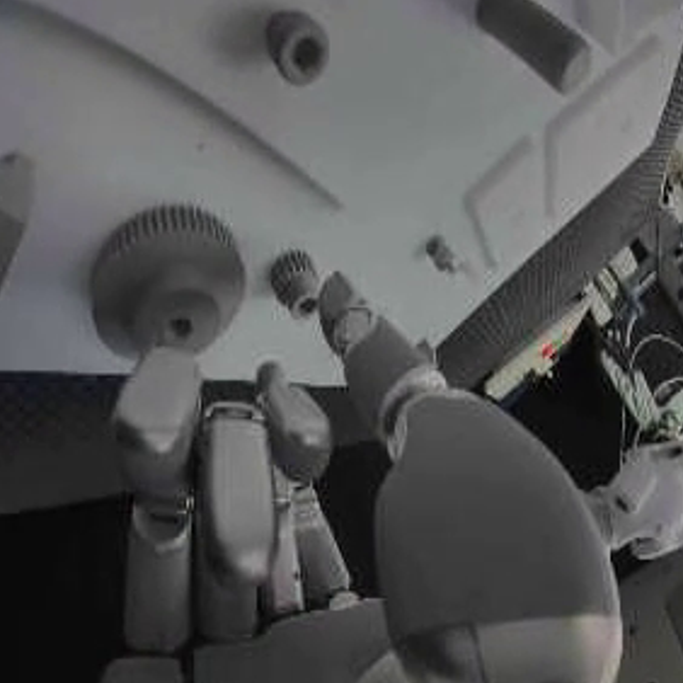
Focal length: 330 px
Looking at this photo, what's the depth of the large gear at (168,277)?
roughly 10.3 cm
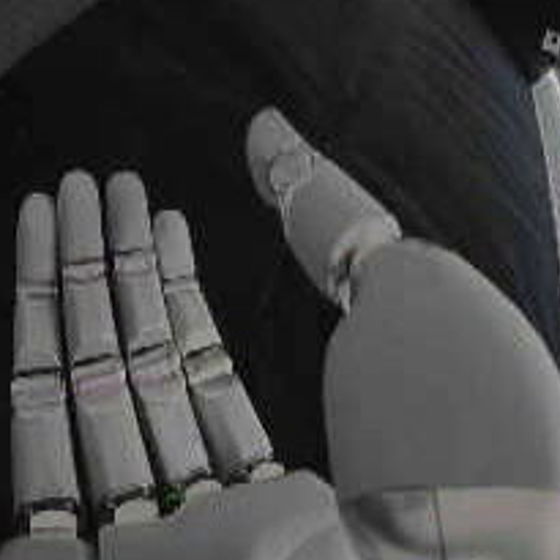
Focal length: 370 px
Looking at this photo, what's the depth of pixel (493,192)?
roughly 134.5 cm
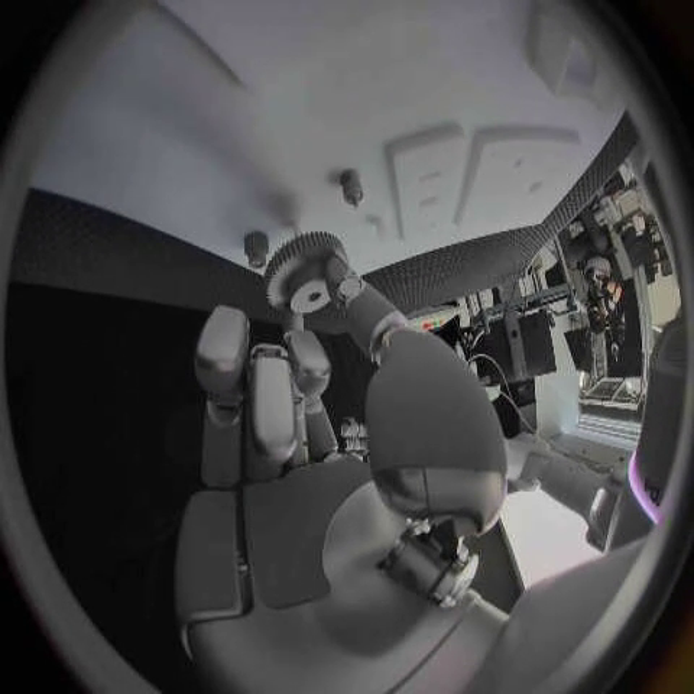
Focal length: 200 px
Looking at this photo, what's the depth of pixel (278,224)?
roughly 14.6 cm
